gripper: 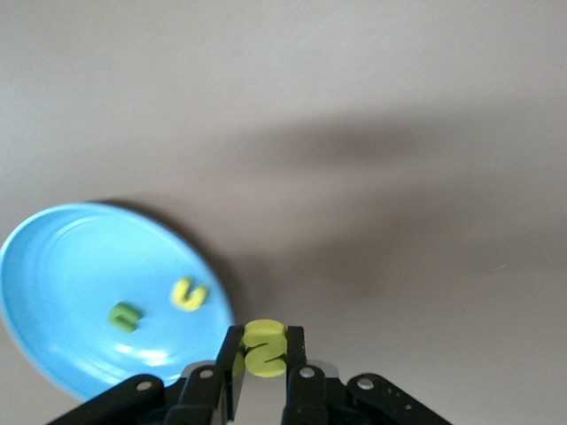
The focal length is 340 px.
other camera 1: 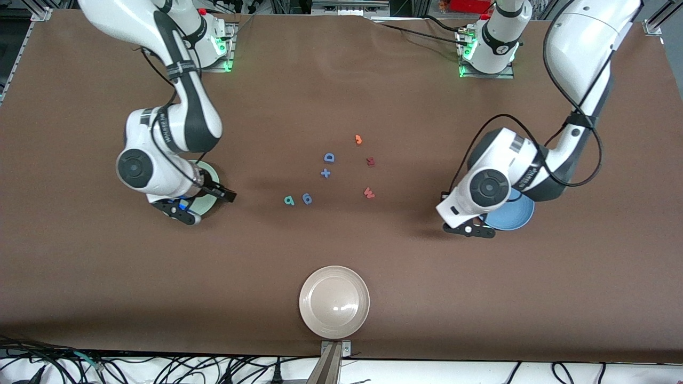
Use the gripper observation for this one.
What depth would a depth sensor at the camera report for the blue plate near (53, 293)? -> 0.290 meters
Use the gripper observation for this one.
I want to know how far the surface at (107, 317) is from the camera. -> 0.293 meters
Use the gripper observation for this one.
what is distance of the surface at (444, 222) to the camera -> 0.227 meters
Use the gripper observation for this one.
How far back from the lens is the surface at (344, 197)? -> 0.232 meters
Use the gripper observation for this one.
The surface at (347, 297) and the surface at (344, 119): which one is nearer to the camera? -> the surface at (344, 119)
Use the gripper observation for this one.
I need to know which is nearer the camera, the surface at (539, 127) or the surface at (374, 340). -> the surface at (539, 127)
